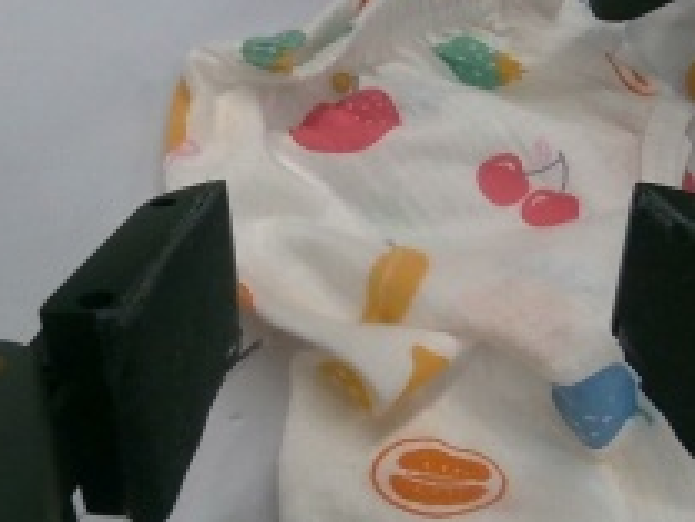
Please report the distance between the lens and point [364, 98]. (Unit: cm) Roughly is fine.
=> About 22 centimetres.
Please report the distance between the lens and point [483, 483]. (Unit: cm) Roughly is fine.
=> About 17 centimetres.
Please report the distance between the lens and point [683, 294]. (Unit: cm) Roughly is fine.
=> About 10 centimetres.
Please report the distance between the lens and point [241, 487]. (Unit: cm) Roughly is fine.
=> About 16 centimetres.
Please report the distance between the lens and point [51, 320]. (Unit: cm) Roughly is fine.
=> About 8 centimetres.
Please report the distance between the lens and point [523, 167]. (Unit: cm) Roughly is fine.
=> About 21 centimetres.
